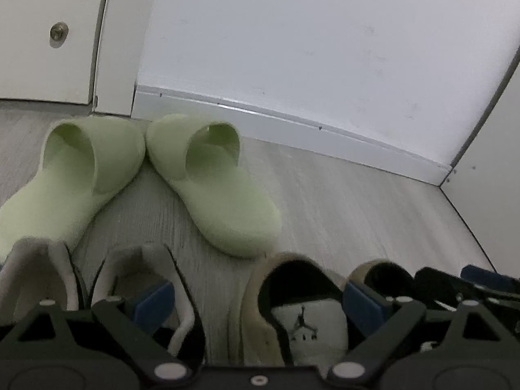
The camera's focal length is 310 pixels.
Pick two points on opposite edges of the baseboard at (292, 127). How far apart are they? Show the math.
Physical span ~ 5.8 cm
Opposite edges: (289, 146), (295, 116)
Span in pixels = sqrt((295 - 289)**2 + (146 - 116)**2) = 31 px
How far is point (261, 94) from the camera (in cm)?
50.3
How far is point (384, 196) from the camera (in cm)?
56.2
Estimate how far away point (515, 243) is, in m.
0.492
